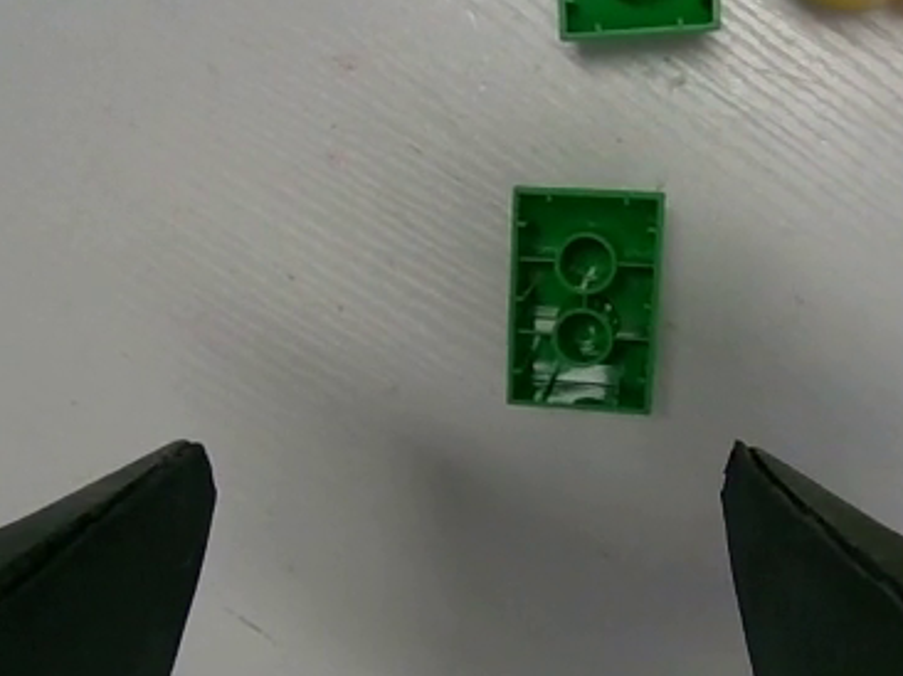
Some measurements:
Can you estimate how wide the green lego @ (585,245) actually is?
To fit around the green lego @ (585,245), the fingers should spread 3.2 cm.

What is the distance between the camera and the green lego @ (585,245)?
The z-distance from the camera to the green lego @ (585,245) is 20.9 cm.

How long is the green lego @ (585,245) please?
A ruler laid along the green lego @ (585,245) would read about 4.7 cm.

